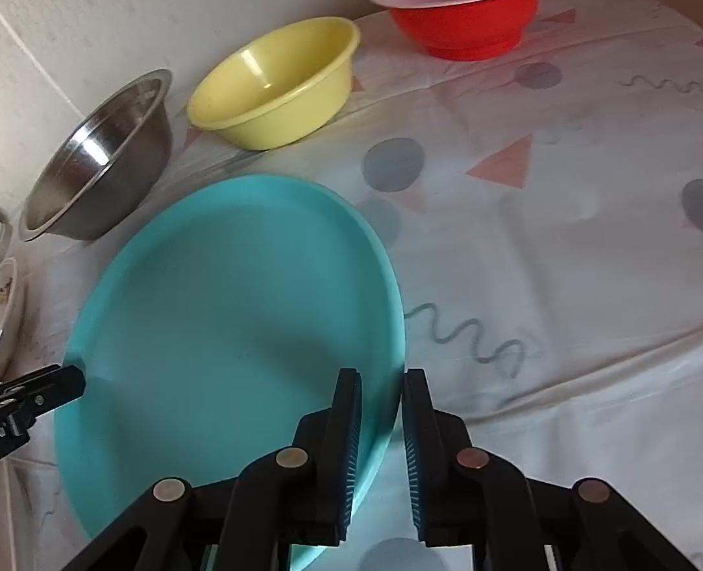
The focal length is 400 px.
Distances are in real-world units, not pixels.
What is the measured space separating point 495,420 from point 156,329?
16.5cm

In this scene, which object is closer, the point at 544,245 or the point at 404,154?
the point at 544,245

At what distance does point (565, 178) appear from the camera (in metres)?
0.148

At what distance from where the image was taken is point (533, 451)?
10.7cm

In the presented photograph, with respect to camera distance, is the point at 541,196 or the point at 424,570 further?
the point at 541,196

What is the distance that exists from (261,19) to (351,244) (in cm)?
30.9

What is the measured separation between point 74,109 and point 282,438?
1.475 ft

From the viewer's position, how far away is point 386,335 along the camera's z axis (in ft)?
0.435

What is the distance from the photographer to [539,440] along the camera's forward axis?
0.353ft

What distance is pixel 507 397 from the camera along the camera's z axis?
11.8cm

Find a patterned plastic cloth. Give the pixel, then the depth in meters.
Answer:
(616,275), 0.122 meters

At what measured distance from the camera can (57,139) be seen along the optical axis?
37.4 cm

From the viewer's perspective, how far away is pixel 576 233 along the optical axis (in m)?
0.136

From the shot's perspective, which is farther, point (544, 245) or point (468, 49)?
point (468, 49)

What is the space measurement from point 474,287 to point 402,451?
0.064 metres

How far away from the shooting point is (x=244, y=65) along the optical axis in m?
0.245

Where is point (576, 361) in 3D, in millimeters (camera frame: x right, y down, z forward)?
(73, 26, 115)

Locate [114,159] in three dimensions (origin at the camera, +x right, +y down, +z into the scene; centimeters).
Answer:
(-14.7, -7.5, 20.6)
